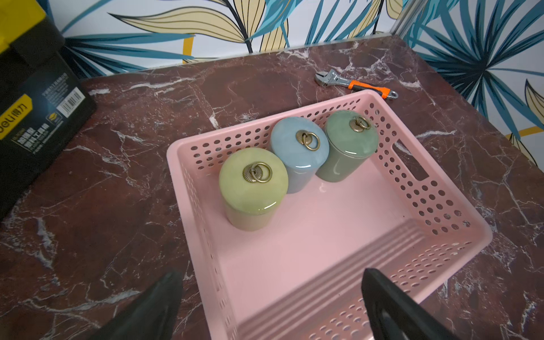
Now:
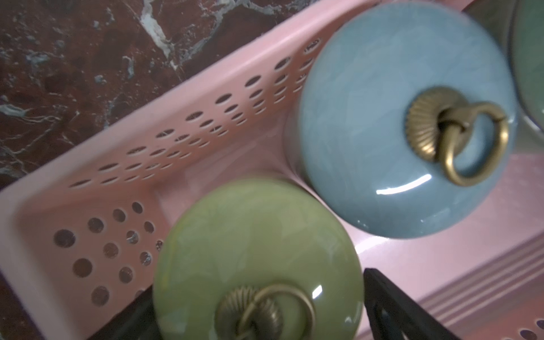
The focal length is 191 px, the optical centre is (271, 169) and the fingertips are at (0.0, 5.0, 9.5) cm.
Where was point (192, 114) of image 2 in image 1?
[226, 137]
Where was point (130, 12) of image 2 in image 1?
[205, 115]
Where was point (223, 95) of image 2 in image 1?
[237, 134]
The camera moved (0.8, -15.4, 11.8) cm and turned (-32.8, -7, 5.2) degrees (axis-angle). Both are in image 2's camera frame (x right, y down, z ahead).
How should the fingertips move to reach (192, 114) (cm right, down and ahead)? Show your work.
In image 1: (226, 137)
Lens distortion: small
Without the rotation = (226, 137) rotated by (32.8, 7, -5.2) degrees = (231, 4)
Shift in y = 4 − 114 = -110 px
Pixels from centre = 4 − 169 = -165 px
Depth = (focal length × move down − pixels from centre × move ahead) ÷ shift = (191 × (-15.4) − (-165) × 11.8) ÷ (-110) = (-2941.4 − (-1947)) ÷ (-110) = -994.4 ÷ (-110) = 9.0 cm
Right of the camera ≈ -3.7 cm
Down from the camera ≈ -2.4 cm
From the fingertips = (right, down, depth) − fingertips = (-3.7, -2.4, 9.0) − (0.0, 5.0, 9.5) = (-3.7, -7.4, -0.5) cm
Between the fingers? no
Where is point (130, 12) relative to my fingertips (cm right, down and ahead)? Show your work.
In image 1: (205, 115)
Lens distortion: small, but non-square pixels can throw off triangulation
Depth ≈ 14.5 cm
Right of the camera ≈ -10.8 cm
Down from the camera ≈ -11.2 cm
From the fingertips = (right, down, depth) − fingertips = (-10.8, -11.2, 14.5) − (0.0, 5.0, 9.5) = (-10.8, -16.2, 5.0) cm
Between the fingers? no
